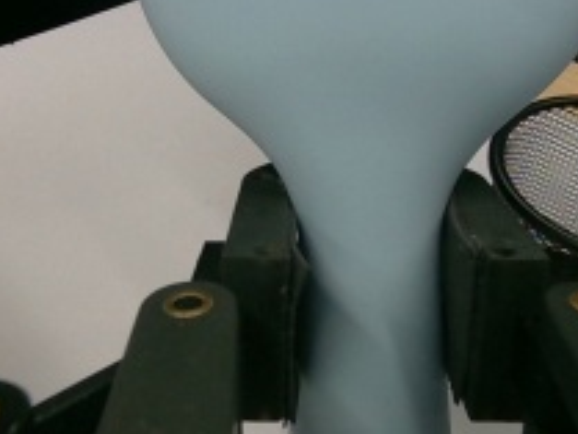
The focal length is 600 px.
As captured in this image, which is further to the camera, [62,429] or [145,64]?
[145,64]

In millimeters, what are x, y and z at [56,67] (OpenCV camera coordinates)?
(-174, -112, 449)

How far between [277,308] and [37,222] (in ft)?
0.98

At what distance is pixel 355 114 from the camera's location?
7.1cm

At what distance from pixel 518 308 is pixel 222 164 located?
12.08 inches

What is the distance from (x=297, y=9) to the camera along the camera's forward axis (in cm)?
6.5

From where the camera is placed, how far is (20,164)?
1.225ft

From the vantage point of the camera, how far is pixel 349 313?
8.2 cm

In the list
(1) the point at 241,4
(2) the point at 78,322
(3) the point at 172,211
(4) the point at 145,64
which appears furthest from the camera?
(4) the point at 145,64

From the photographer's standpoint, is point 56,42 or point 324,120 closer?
point 324,120

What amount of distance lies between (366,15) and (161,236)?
0.911ft

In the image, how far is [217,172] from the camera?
36.4 centimetres

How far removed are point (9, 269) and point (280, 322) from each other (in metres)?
0.28

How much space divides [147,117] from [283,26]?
1.159ft

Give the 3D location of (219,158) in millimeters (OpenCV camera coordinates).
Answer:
(-42, -36, 372)

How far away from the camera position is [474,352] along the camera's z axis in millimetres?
76

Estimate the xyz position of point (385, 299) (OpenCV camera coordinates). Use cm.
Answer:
(1.3, 1.1, 8.2)

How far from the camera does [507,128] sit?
0.756 ft

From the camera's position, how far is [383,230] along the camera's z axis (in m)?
0.08

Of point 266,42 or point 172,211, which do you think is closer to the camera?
point 266,42

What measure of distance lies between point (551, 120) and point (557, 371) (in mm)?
203

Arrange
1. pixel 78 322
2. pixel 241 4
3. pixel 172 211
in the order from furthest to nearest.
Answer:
pixel 172 211
pixel 78 322
pixel 241 4

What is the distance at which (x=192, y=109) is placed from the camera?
0.41 meters
